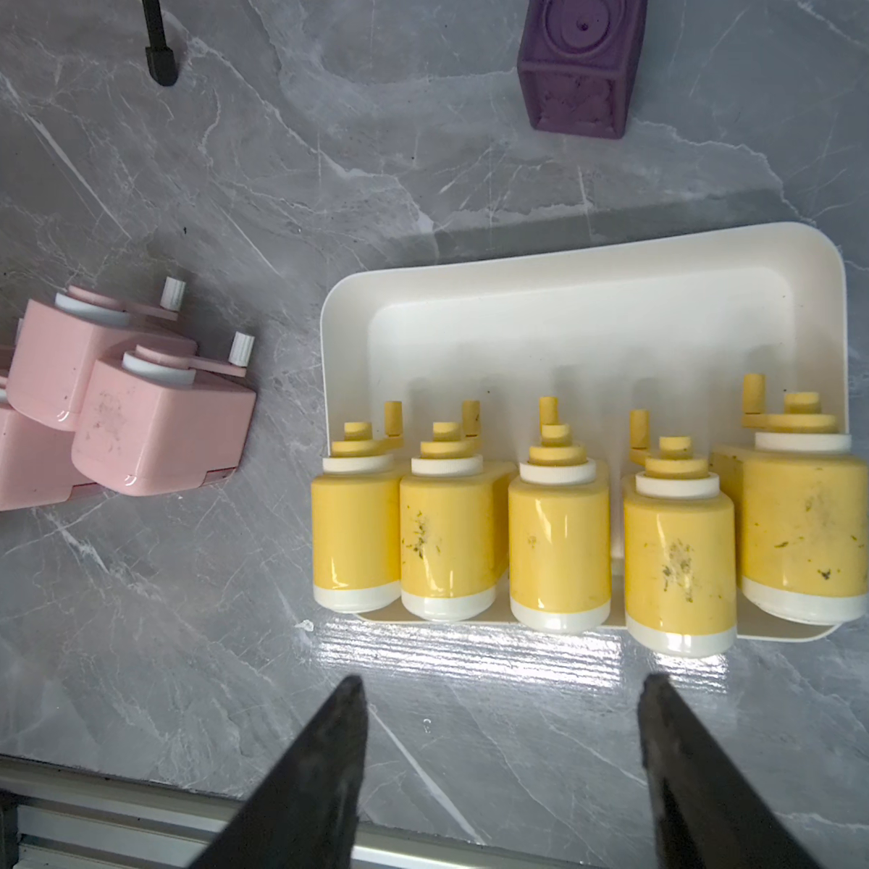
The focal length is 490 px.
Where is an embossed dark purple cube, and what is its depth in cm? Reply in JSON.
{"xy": [579, 46], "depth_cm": 23.6}
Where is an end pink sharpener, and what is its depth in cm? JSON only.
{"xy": [164, 418], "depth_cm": 26.8}
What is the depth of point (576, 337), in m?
0.289
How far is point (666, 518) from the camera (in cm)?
20.0
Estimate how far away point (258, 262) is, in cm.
33.6
